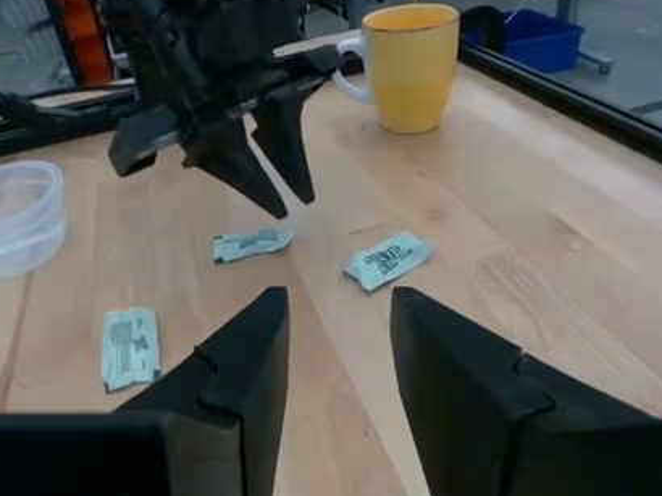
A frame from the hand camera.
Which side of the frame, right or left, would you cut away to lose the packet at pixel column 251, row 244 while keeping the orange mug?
Left
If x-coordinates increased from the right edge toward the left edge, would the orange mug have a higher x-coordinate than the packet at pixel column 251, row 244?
No
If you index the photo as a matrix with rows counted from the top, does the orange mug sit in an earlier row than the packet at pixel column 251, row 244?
Yes
